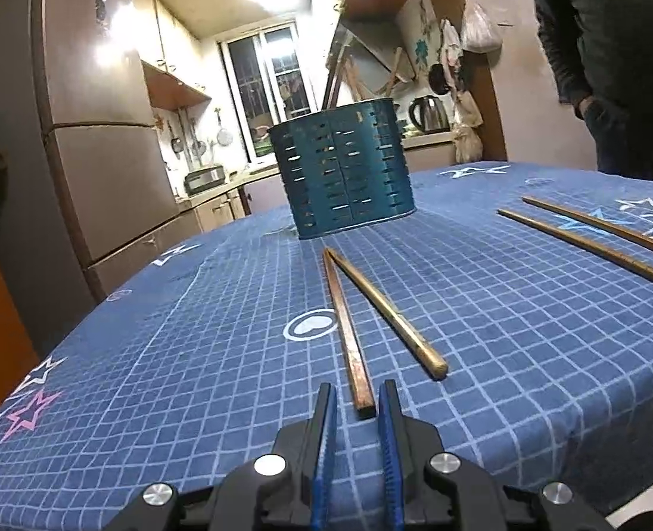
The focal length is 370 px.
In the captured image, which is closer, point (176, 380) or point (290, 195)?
point (176, 380)

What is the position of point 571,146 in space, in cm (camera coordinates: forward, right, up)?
(137.9, 112.9, 60.0)

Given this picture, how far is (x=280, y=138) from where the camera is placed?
40.5 cm

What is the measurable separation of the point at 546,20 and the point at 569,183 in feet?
1.77

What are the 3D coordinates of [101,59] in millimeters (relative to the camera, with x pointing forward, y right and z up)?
(819, -687, 641)

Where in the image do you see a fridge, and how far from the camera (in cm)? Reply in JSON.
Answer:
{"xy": [88, 151], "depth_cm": 76.0}

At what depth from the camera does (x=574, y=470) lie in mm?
90

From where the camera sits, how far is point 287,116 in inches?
135.72

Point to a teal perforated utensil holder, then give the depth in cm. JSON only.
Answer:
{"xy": [343, 168], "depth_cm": 40.3}

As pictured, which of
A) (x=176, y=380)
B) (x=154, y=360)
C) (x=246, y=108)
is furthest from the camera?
(x=246, y=108)

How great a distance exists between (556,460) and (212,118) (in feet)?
12.13

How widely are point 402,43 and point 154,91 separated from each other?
5.723 ft

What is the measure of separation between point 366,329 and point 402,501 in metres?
0.13

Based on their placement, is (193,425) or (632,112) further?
(632,112)

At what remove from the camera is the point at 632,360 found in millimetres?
100

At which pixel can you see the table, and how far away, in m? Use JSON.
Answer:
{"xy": [177, 342], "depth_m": 0.246}

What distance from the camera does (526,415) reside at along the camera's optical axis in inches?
3.90

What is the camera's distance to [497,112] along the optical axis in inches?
51.58

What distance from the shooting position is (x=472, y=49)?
3.953 feet

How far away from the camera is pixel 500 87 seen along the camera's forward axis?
4.199 ft
